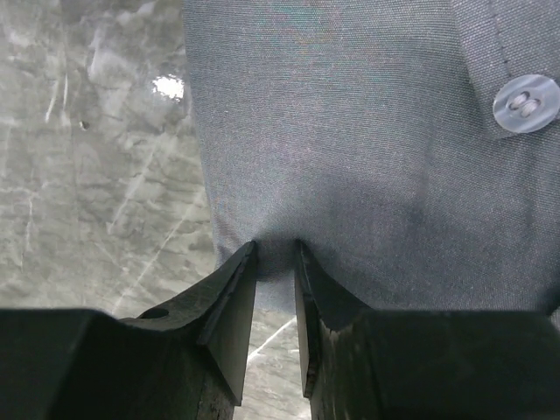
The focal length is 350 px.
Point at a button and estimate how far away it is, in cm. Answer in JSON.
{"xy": [528, 102], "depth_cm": 9.9}
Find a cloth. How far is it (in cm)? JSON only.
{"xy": [353, 140], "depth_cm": 12.2}
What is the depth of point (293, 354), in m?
0.187
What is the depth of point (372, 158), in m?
0.123
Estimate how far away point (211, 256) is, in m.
0.173
